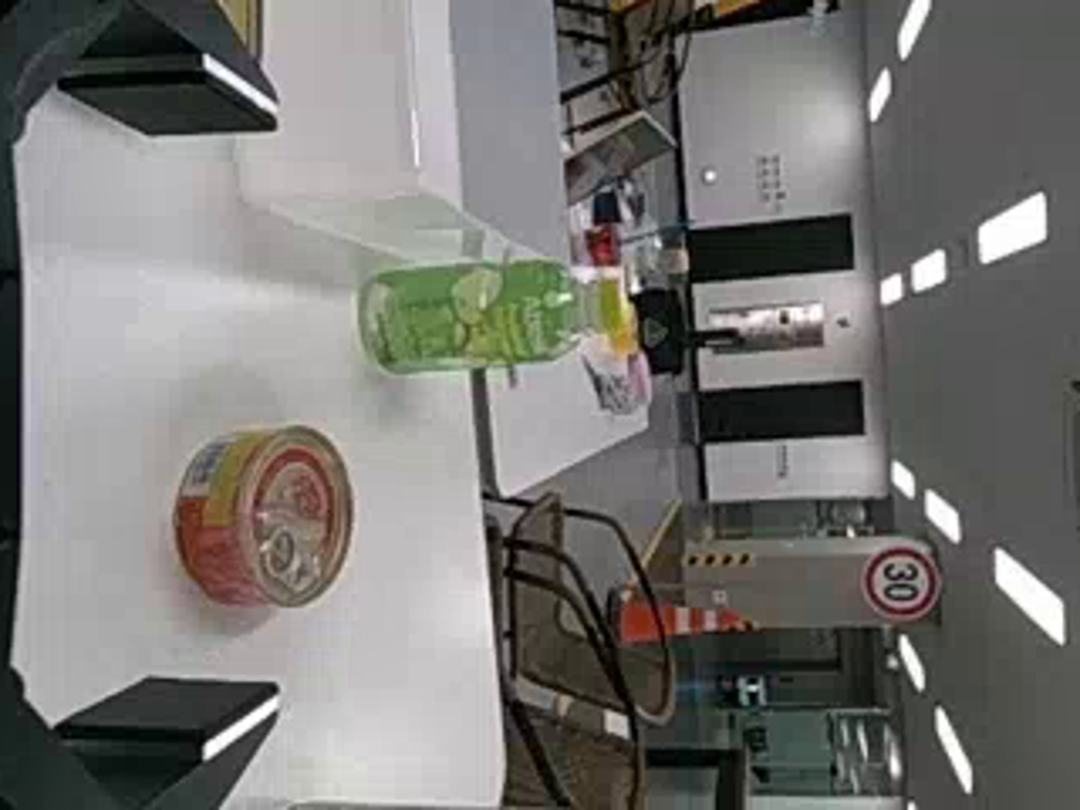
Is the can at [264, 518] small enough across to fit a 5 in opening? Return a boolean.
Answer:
true
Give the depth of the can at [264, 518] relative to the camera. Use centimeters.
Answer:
29.2 cm
